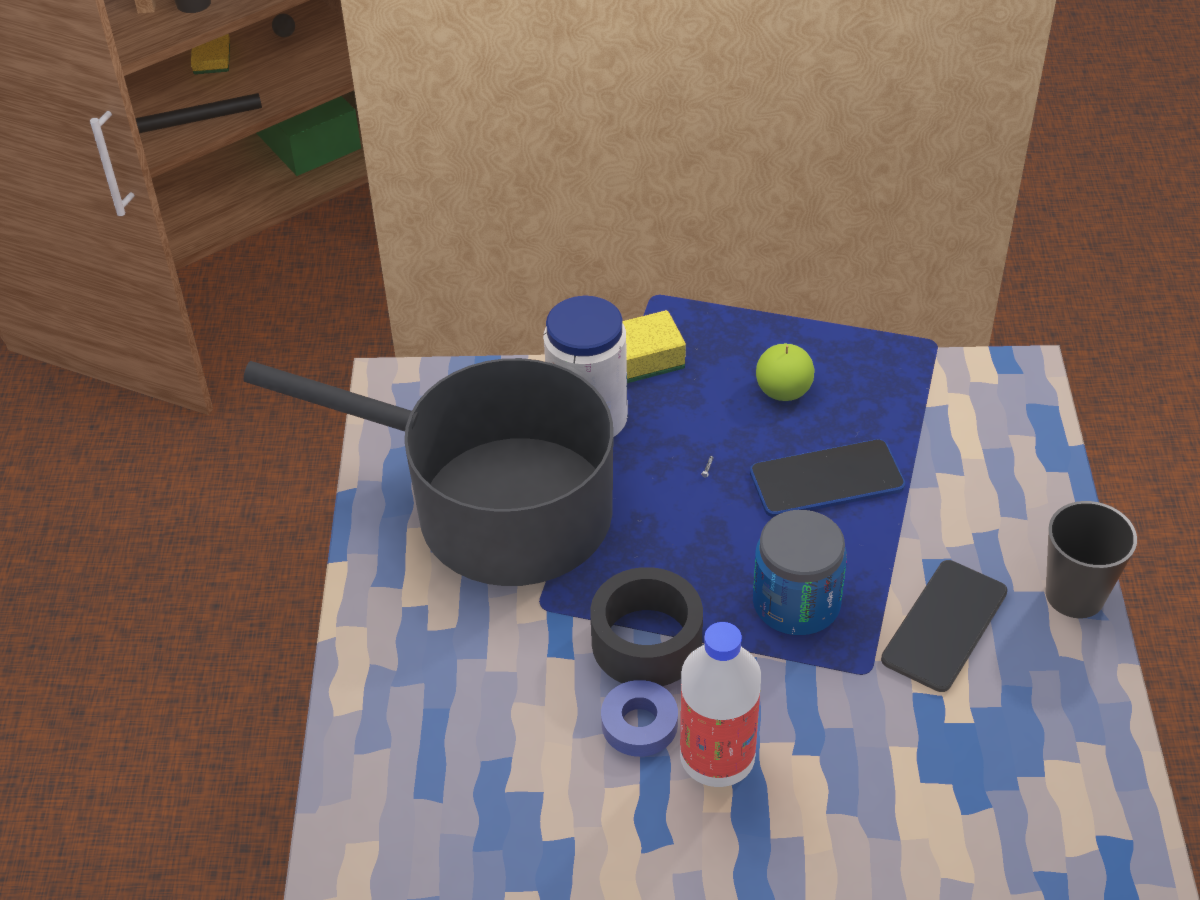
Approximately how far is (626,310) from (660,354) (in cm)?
42.5

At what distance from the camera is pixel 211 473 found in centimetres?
265.6

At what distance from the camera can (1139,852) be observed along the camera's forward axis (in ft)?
4.92

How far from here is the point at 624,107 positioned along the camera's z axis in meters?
2.05

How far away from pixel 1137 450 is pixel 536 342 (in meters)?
0.95

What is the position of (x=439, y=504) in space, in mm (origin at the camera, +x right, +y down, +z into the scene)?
(-150, 51, 1650)

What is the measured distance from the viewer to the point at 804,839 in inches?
59.72

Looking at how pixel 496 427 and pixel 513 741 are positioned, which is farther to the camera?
pixel 496 427

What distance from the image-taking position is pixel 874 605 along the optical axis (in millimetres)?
1682

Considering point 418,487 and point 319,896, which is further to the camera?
point 418,487

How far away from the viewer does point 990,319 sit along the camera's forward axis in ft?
7.55

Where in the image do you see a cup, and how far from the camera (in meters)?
[1088,544], 1.674 meters

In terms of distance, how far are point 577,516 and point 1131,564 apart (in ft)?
3.74

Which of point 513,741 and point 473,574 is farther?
point 473,574

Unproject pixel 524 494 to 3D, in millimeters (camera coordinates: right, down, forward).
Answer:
(-76, 45, 1781)

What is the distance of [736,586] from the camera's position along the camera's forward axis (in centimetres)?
170.1

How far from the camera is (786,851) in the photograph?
1510mm

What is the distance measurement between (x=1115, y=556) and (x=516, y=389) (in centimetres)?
60.3
